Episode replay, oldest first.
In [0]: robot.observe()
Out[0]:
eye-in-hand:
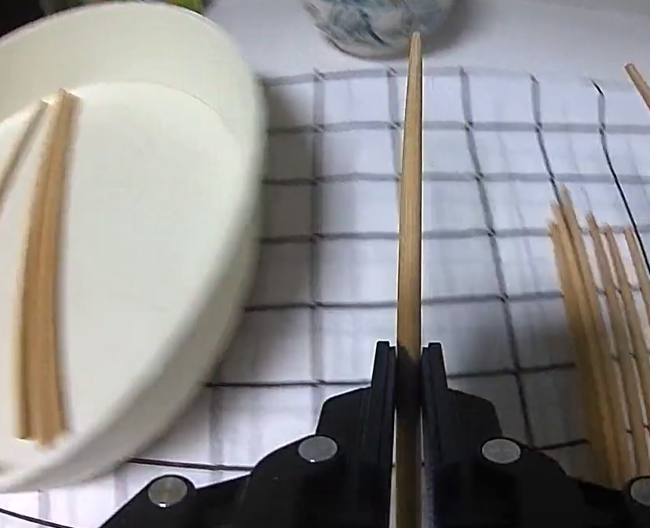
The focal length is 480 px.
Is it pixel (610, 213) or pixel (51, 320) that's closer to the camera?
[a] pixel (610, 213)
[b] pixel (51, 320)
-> b
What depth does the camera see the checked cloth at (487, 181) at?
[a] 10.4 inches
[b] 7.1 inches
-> a
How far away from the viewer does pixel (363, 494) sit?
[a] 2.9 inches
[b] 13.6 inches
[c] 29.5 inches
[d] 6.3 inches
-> a
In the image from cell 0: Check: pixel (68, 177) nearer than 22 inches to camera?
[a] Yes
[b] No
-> a
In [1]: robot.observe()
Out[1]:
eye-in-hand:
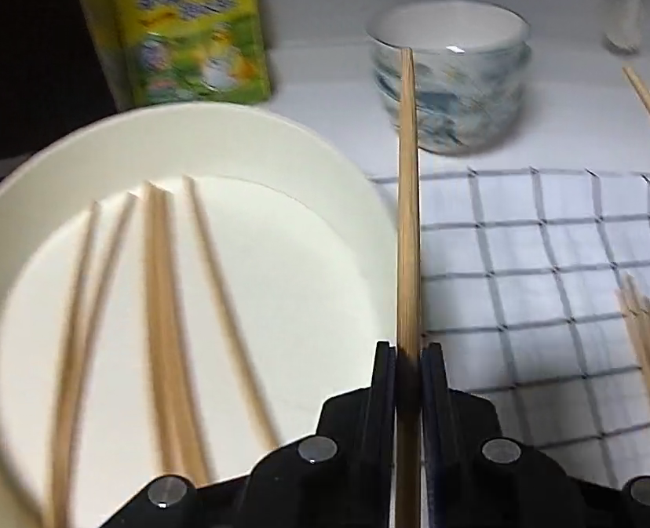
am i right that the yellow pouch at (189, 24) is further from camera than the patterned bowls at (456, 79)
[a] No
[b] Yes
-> b
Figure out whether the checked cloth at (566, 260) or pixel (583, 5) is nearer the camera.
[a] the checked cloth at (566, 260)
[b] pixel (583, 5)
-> a
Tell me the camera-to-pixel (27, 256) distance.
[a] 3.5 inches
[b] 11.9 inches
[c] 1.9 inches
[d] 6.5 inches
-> b
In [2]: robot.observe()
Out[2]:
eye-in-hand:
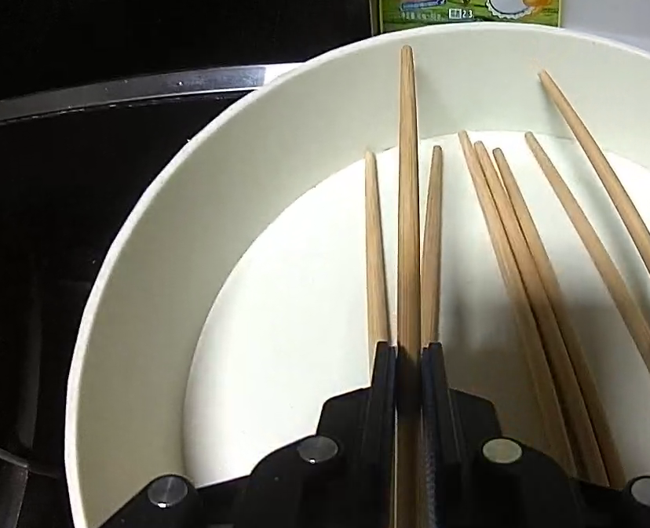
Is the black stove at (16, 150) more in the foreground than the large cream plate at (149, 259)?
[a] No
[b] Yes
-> a
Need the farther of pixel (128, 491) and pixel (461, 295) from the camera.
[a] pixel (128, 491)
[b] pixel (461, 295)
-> b
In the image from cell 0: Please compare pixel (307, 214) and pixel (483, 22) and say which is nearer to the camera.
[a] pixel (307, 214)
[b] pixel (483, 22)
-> a
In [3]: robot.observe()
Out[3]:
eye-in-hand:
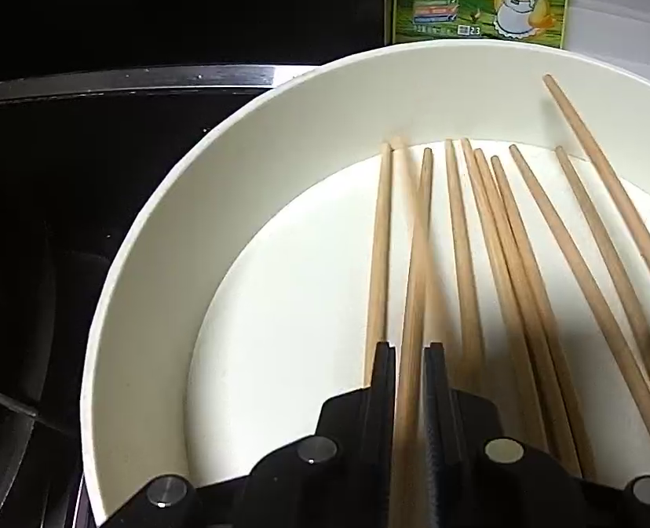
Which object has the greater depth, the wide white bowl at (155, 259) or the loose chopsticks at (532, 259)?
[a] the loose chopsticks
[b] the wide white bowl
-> a
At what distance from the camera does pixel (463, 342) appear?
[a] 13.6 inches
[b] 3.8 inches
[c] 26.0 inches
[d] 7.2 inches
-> d
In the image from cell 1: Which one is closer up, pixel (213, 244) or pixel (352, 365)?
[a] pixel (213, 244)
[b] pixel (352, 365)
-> b
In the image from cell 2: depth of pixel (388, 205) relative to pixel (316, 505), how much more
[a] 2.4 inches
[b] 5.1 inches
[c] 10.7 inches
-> b
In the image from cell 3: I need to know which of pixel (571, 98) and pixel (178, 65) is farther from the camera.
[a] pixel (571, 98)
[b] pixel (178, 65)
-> b
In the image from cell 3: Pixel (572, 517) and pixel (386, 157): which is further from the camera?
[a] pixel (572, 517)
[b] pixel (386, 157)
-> b
